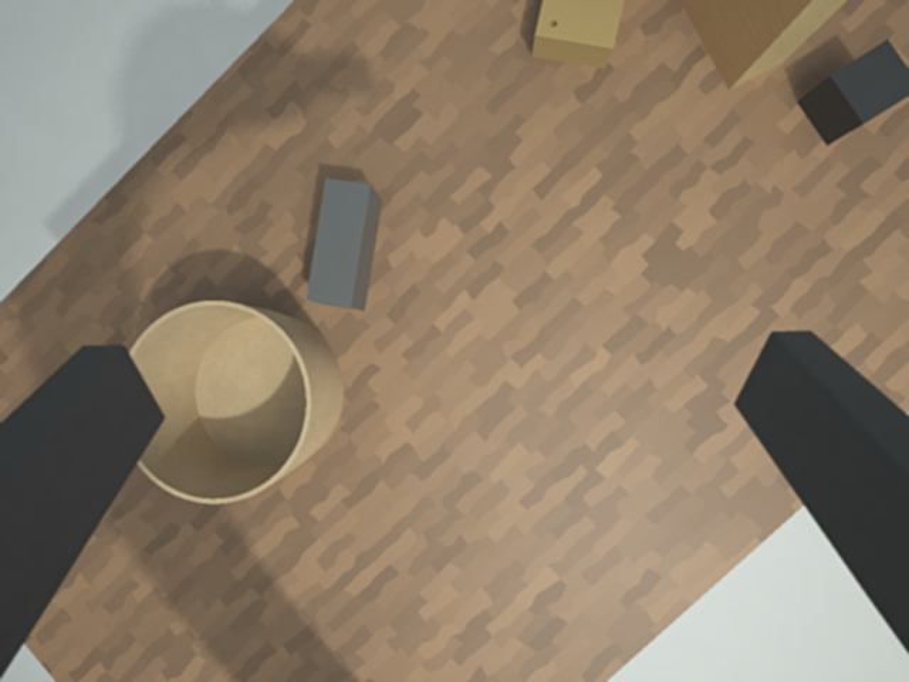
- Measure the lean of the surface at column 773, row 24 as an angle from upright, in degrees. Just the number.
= 0
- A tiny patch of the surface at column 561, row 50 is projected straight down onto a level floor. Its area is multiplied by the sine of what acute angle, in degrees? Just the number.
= 0
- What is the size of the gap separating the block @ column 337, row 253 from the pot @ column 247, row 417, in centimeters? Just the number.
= 2.3
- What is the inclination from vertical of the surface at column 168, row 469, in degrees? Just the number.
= 0
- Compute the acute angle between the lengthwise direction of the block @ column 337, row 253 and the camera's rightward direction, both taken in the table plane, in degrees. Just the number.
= 81
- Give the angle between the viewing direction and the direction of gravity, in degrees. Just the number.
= 4
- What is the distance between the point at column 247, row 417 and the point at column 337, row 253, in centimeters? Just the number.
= 18.9
